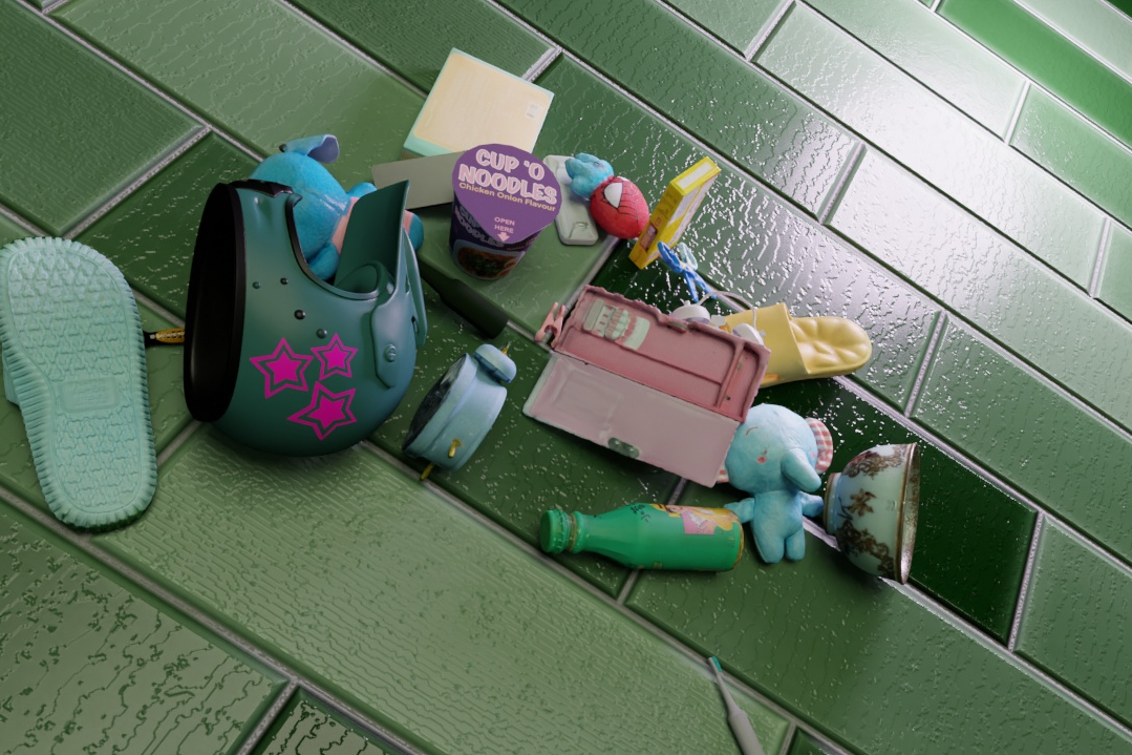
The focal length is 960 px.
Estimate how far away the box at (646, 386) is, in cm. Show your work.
Opposite edges: (534, 337), (746, 417)
Physical size across the line of sight ≈ 25.1 cm
Size in pixels = √((746 − 534)² + (417 − 337)²) = 227 px
Depth = focal length × physical size / size in pixels = 960 × 25.1 / 227 = 106.1 cm
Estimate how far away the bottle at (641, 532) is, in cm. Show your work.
Opposite edges: (539, 530), (743, 542)
Physical size across the line of sight ≈ 21.4 cm
Size in pixels = √((743 − 539)² + (542 − 530)²) = 204 px
Depth = focal length × physical size / size in pixels = 960 × 21.4 / 204 = 100.7 cm
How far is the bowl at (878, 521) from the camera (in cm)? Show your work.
Opposite edges: (900, 443), (900, 583)
Physical size across the line of sight ≈ 16.0 cm
Size in pixels = 583 − 443 = 140 px
Depth = focal length × physical size / size in pixels = 960 × 16.0 / 140 = 109.7 cm
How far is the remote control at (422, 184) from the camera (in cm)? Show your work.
Opposite edges: (372, 167), (461, 154)
Physical size across the line of sight ≈ 10.6 cm
Size in pixels = √((461 − 372)² + (167 − 154)²) = 90 px
Depth = focal length × physical size / size in pixels = 960 × 10.6 / 90 = 113.1 cm
